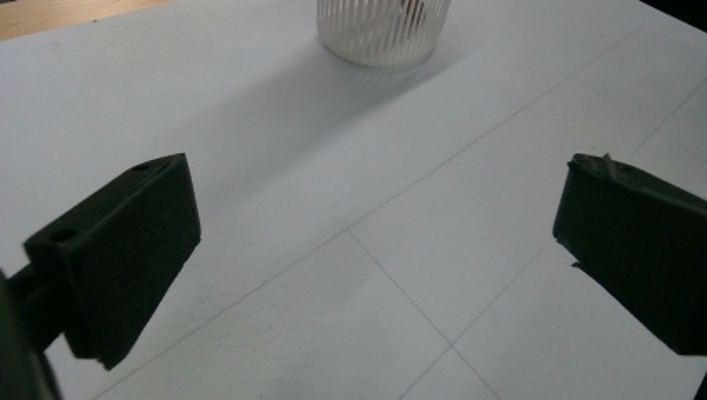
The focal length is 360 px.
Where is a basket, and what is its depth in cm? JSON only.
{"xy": [384, 29], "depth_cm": 29.8}
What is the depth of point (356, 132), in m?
0.287
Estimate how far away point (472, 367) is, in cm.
19.8
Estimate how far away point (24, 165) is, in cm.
23.1
